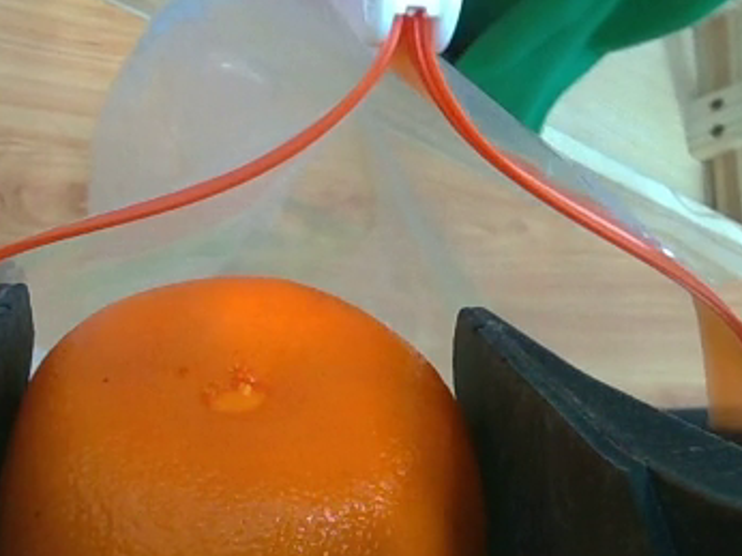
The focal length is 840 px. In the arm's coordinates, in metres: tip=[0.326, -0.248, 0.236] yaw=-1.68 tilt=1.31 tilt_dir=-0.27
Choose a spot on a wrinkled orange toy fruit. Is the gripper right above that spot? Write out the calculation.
Wrinkled orange toy fruit: at (241, 537)
Spot straight below the gripper: (247, 322)
Gap right in the image ≈ -0.022 m
Gap up in the image ≈ -0.038 m
Image right, in the arm's axes = (cos(yaw), sin(yaw)) = (cos(-1.68), sin(-1.68)) = (-0.109, -0.994)
Image up, in the arm's axes = (-sin(yaw), cos(yaw)) = (0.994, -0.109)
Move = gap right * image right + gap up * image up = -0.022 * (-0.109, -0.994) + (-0.038) * (0.994, -0.109) = (-0.035, 0.026) m
Target = tip + move = (0.326, -0.248) + (-0.035, 0.026) = (0.291, -0.222) m
Distance to move = sqrt((-0.035)^2 + 0.026^2) = 0.044 m
Lined up (within 0.02 m)? 0.044 >= 0.02, so no
